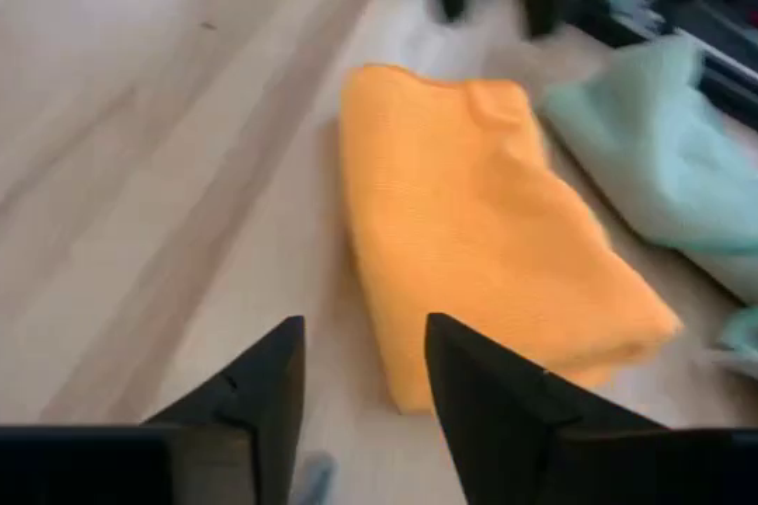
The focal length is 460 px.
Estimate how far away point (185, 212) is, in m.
0.171
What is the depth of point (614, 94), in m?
0.282
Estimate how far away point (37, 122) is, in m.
0.169
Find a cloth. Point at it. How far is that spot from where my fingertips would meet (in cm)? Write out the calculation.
Where the fingertips would meet: at (365, 331), depth ~ 10.9 cm
Cloth: at (635, 119), depth ~ 26.5 cm
Ahead = object depth - fingertip depth = 26.5 - 10.9 = 15.6 cm
Right of the fingertips ~ 17.4 cm
Down from the fingertips ~ -9.7 cm
Total distance = sqrt(ahead**2 + right**2 + down**2) = sqrt(15.6**2 + 17.4**2 + (-9.7)**2) = 25.3 cm
